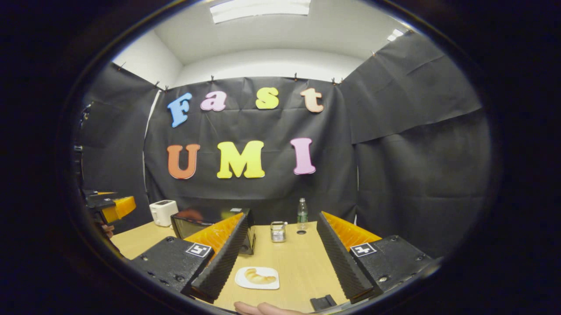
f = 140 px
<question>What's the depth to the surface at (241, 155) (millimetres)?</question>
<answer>~1010 mm</answer>
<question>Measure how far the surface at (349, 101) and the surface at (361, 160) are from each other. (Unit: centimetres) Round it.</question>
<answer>~65 cm</answer>
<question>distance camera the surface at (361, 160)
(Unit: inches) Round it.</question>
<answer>~38 in</answer>
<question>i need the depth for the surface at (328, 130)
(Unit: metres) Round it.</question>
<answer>~1.12 m</answer>
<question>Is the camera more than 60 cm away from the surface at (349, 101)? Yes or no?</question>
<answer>Yes</answer>
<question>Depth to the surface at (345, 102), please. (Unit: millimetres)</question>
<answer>~1168 mm</answer>
